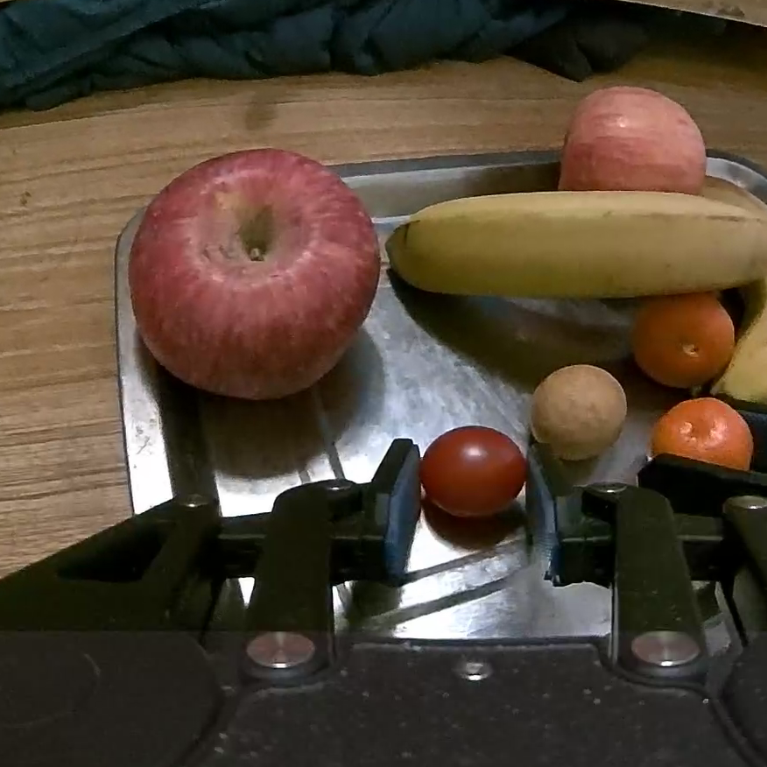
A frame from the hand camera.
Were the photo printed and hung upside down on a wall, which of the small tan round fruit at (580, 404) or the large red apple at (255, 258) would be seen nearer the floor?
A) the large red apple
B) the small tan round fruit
A)
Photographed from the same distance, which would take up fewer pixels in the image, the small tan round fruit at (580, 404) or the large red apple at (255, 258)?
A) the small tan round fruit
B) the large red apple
A)
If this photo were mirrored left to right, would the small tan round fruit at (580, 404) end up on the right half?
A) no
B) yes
A)
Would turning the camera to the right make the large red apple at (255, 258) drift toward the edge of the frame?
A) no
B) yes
B)
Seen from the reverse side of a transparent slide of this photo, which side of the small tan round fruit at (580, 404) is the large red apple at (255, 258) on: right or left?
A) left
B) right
B)
